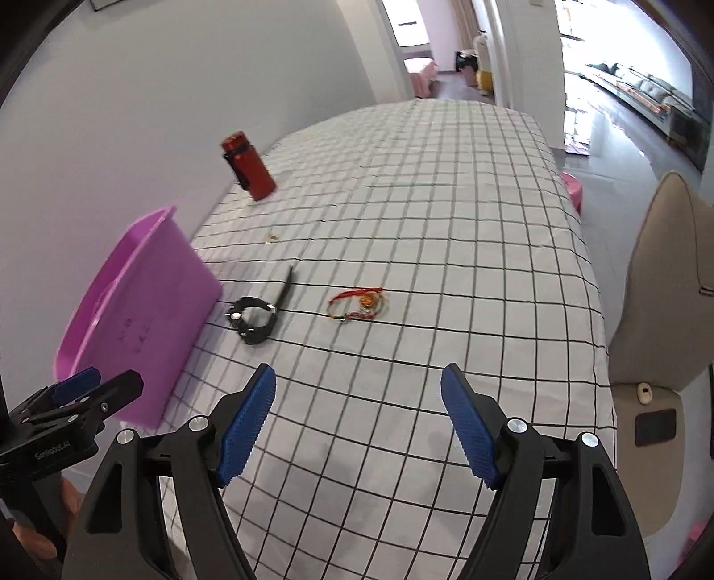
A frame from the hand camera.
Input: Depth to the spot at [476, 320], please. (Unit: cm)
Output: 29.0 cm.
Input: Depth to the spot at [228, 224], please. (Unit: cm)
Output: 61.9 cm.
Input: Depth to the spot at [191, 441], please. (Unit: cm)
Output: 6.3 cm.
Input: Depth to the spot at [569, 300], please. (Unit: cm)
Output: 25.9 cm.
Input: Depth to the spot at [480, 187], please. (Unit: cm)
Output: 41.0 cm.
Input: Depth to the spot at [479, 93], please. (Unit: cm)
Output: 263.4 cm.
